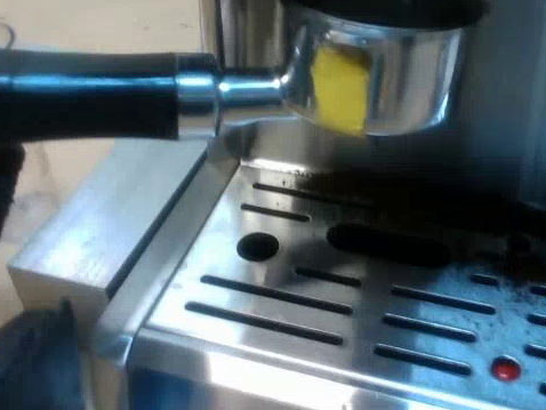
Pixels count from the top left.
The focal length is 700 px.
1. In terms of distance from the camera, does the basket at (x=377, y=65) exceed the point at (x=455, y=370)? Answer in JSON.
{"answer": false}
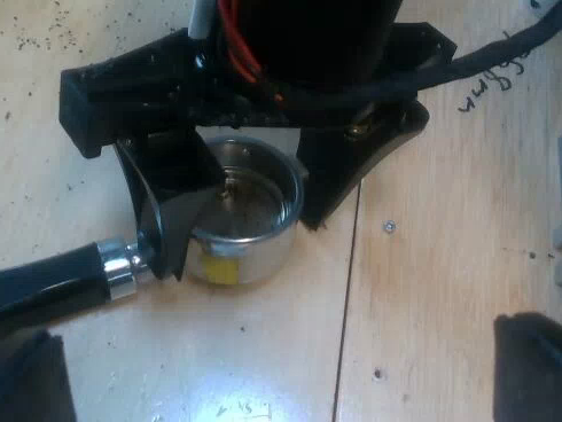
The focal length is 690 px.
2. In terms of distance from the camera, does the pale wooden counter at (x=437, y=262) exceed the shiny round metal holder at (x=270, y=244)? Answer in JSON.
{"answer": true}
